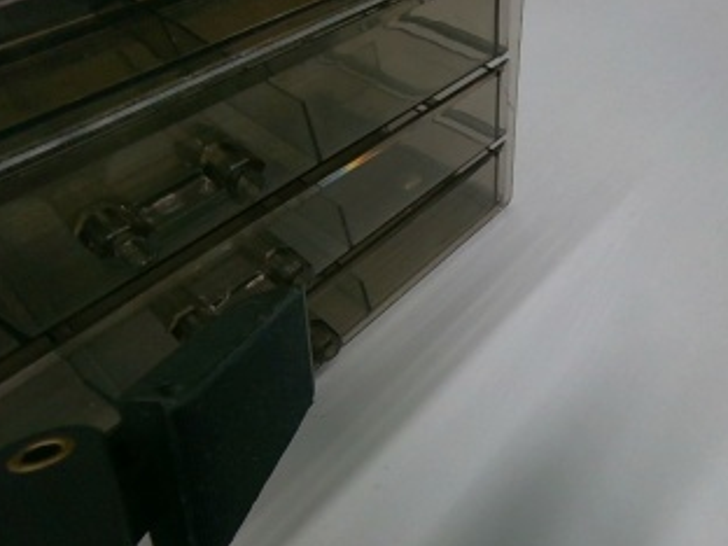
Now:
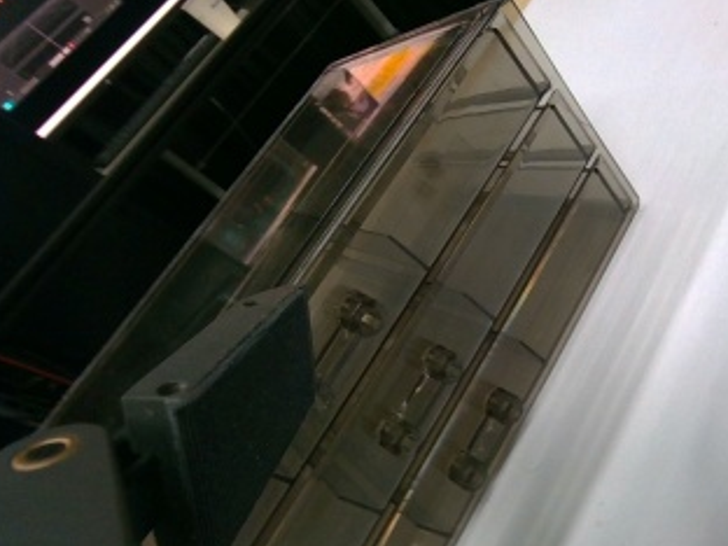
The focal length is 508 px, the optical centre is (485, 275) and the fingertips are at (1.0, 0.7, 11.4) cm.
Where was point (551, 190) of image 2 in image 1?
[445, 155]
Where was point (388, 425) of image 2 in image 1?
[194, 315]
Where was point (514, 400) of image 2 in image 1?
[333, 336]
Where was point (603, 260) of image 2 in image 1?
[457, 239]
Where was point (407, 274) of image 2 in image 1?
[294, 156]
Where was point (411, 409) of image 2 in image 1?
[225, 307]
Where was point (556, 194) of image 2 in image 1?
[447, 161]
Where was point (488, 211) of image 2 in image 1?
[380, 151]
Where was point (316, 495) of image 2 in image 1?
[59, 373]
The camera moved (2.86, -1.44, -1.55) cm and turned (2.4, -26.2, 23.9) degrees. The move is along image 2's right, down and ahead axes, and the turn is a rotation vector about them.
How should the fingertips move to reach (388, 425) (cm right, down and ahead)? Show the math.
In image 1: (194, 315)
Lens distortion: small
Corrected for the turn = (194, 315) rotated by (-2.4, 26.2, -23.9) degrees = (485, 387)
Shift in x = 485 − 388 = 97 px
Pixels from centre = 485 − 485 = 0 px
Depth = (focal length × move right − pixels from centre × move ahead) ÷ shift = (508 × 2.86 − 0 × (-1.55)) ÷ 97 = (1452.88 − 0) ÷ 97 = 1452.88 ÷ 97 = 15.0 cm
Right of the camera = (x − centre x) × depth ÷ focal length = (388 − 485) × 15.0 ÷ 508 = -2.9 cm
Down from the camera = (y − centre y) × depth ÷ focal length = (425 − 275) × 15.0 ÷ 508 = 4.4 cm
From the fingertips = (right, down, depth) − fingertips = (-2.9, 4.4, 15.0) − (1.0, 0.7, 11.4) = (-3.9, 3.7, 3.6) cm
Is that point where the fingertips would close? no
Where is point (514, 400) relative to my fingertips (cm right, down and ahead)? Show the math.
In image 1: (333, 336)
Lens distortion: small
Corrected for the turn = (333, 336) rotated by (-2.4, 26.2, -23.9) degrees = (606, 364)
Shift in x = 606 − 514 = 92 px
Pixels from centre = 606 − 485 = 121 px
Depth = (focal length × move right − pixels from centre × move ahead) ÷ shift = (508 × 2.86 − 121 × (-1.55)) ÷ 92 = (1452.88 − (-187.55)) ÷ 92 = 1640.43 ÷ 92 = 17.8 cm
Right of the camera = (x − centre x) × depth ÷ focal length = (514 − 485) × 17.8 ÷ 508 = 1.0 cm
Down from the camera = (y − centre y) × depth ÷ focal length = (400 − 275) × 17.8 ÷ 508 = 4.4 cm
From the fingertips = (right, down, depth) − fingertips = (1.0, 4.4, 17.8) − (1.0, 0.7, 11.4) = (0.0, 3.7, 6.4) cm
Is that point where the fingertips would close? no
